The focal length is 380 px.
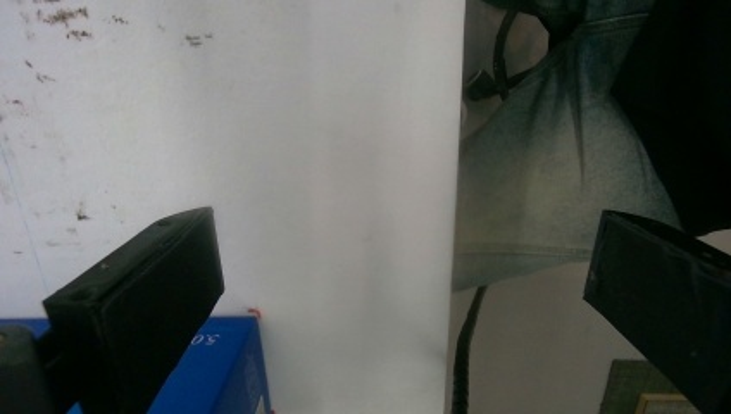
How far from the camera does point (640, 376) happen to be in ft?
3.654

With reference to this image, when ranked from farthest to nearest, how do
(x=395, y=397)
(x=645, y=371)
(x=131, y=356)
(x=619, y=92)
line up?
(x=645, y=371) > (x=619, y=92) > (x=395, y=397) > (x=131, y=356)

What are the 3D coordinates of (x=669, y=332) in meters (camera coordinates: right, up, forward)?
(0.058, -0.024, 0.071)

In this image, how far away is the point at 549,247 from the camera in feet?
1.230

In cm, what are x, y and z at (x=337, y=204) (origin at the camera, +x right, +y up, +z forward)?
(-2.0, 0.2, 25.3)

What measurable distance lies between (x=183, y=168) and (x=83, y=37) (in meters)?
0.093

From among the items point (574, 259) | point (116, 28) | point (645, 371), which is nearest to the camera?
point (116, 28)

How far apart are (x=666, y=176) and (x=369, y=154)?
28.9cm

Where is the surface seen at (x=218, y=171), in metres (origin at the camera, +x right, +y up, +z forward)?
(-0.097, 0.024, 0.246)

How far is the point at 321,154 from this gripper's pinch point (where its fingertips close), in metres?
0.142

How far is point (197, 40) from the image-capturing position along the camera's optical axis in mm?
223

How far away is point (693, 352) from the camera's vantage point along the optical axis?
0.067 m

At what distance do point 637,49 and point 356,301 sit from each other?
1.055 ft

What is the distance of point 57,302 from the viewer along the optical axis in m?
0.055

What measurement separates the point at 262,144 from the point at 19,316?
23.1 centimetres

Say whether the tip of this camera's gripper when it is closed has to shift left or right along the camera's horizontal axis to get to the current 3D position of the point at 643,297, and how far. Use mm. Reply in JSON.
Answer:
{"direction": "right", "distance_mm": 47}

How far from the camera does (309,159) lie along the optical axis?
9.62 inches

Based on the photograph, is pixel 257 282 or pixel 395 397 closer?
pixel 257 282

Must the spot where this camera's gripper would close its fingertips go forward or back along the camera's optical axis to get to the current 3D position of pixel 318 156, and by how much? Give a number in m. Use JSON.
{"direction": "forward", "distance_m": 0.130}

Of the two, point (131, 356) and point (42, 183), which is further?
point (42, 183)

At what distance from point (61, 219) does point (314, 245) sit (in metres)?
0.175

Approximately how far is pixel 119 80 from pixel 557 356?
4.033 feet

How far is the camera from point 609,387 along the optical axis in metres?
1.125

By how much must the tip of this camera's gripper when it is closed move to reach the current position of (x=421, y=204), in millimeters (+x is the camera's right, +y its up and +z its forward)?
(28, 9, 140)

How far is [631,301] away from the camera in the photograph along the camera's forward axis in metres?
0.079

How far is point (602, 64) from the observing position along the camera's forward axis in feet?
1.151

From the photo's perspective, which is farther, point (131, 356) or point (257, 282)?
point (257, 282)
